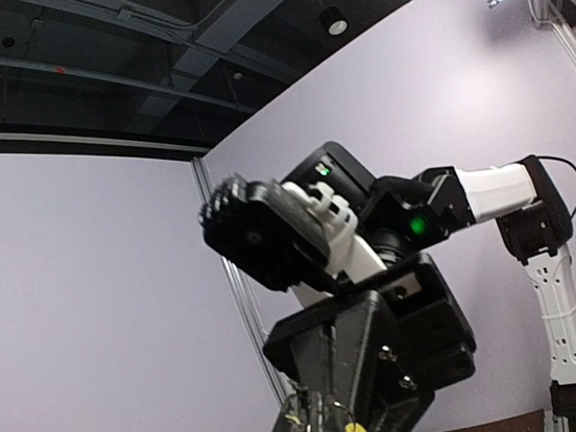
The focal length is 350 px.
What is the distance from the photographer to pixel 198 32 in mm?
2331

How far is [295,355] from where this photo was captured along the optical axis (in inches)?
6.16

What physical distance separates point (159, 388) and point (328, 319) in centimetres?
72.9

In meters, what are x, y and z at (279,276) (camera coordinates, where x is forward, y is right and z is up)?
(0.151, -0.004, -0.026)

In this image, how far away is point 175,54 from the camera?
97.38 inches

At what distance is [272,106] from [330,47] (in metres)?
2.77

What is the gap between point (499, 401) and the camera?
58.0cm

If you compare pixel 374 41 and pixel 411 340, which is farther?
pixel 374 41

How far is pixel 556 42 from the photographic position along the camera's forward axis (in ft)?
1.66

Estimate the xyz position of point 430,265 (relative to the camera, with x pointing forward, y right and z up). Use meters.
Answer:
(0.151, 0.065, -0.023)

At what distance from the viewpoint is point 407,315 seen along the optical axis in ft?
0.51

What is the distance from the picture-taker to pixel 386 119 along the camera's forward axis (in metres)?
0.74

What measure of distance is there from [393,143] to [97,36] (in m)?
2.62

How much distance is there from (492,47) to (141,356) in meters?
1.03

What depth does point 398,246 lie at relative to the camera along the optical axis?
9.17 inches

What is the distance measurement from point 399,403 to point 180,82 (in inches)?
117.41

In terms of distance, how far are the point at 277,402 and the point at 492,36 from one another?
43.32 inches

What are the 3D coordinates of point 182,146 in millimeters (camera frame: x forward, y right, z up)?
(3048, -960, 629)

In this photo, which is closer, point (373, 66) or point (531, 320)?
point (531, 320)

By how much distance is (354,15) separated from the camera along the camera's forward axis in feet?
9.37

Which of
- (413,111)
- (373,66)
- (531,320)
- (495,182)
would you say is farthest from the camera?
(373,66)

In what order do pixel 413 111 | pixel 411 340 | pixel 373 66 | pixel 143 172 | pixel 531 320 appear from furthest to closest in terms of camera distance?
pixel 143 172, pixel 373 66, pixel 413 111, pixel 531 320, pixel 411 340

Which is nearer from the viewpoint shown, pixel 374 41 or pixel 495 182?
pixel 495 182
